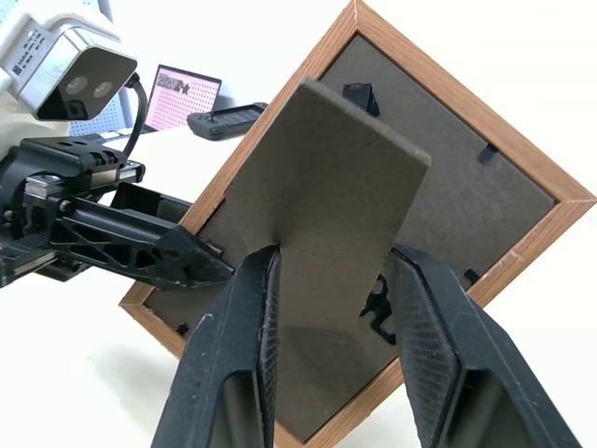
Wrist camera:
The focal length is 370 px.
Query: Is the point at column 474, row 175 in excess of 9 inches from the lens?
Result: no
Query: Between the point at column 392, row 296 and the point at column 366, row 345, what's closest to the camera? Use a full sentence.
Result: The point at column 392, row 296 and the point at column 366, row 345 differ in depth, and the closer of them is the point at column 392, row 296.
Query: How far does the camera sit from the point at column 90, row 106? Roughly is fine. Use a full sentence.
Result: The camera sees the point at column 90, row 106 at a depth of 6 inches.
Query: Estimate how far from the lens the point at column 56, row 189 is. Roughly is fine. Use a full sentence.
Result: From the look of it, the point at column 56, row 189 is 6 inches from the camera.
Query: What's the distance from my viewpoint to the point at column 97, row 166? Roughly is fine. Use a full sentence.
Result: The distance between the camera and the point at column 97, row 166 comes out to 6 inches.
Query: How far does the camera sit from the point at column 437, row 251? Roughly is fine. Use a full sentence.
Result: The point at column 437, row 251 appears at a camera distance of 6 inches.
